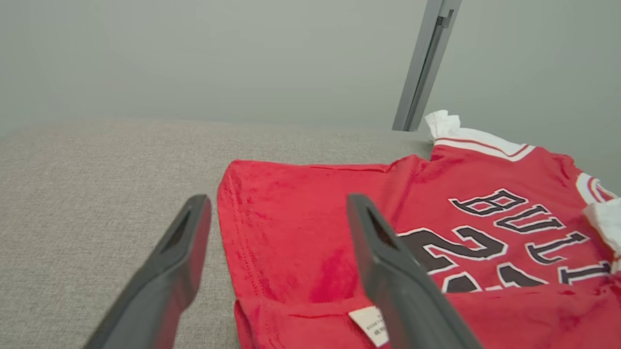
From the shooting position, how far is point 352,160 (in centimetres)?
38.1

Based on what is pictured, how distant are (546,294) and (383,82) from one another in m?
0.60

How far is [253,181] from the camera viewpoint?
0.29 m

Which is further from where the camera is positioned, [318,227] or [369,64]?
[369,64]

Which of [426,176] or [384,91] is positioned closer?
[426,176]

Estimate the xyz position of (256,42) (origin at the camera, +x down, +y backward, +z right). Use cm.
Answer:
(-26.7, -68.2, -10.8)

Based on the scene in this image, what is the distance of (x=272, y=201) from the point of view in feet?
0.91

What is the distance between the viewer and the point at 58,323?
181 mm

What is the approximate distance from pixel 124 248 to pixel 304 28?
57.7 centimetres

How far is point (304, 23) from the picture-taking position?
673 mm

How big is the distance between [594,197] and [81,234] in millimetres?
467

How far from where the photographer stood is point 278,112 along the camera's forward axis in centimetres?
76.4

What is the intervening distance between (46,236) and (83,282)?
62mm

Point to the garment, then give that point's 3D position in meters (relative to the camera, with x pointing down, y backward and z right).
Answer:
[467,276], at (0.070, -0.239, 0.108)

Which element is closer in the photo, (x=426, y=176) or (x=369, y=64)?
(x=426, y=176)

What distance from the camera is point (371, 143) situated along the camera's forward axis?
42.9cm

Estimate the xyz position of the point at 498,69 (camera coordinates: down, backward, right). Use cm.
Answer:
(-23.3, -77.2, 41.6)

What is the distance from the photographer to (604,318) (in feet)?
0.72
